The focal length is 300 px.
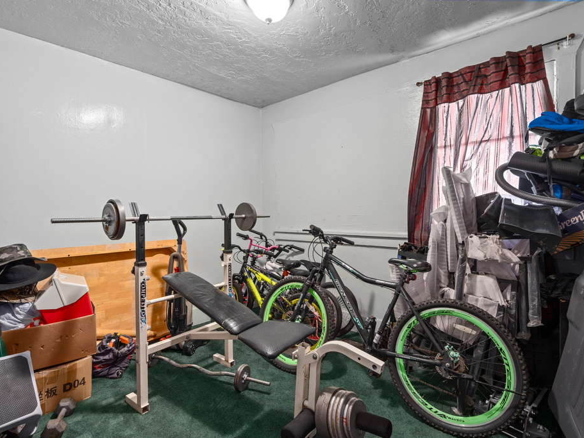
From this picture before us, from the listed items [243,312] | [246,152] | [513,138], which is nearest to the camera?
[243,312]

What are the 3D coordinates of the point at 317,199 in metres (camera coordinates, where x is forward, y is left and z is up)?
(3.52, -0.30, 0.22)

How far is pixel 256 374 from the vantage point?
2.30 meters

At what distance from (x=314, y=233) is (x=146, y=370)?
146 centimetres

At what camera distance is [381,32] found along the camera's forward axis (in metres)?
2.37

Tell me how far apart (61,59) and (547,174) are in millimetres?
3660

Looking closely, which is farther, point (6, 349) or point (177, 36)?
point (177, 36)

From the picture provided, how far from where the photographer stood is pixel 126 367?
2.35 metres

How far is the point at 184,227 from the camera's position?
98.4 inches

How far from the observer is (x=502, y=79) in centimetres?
225

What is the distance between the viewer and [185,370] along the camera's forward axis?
2334 millimetres

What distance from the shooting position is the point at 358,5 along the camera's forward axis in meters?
2.04

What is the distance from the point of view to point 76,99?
2.65 m

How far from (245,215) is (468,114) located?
6.36ft

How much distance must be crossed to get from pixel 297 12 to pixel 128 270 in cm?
255

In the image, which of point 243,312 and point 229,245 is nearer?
point 243,312

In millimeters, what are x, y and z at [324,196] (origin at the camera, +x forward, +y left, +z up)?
(3441, -371, 253)

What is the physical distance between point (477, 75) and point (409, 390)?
91.8 inches

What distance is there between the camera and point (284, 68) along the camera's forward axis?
9.83ft

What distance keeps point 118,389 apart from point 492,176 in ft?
10.2

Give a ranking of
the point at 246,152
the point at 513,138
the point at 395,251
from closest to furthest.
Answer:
the point at 513,138 → the point at 395,251 → the point at 246,152

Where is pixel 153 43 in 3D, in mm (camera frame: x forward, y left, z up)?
(2526, 1141, 1448)

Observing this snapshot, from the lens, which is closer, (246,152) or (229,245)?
(229,245)
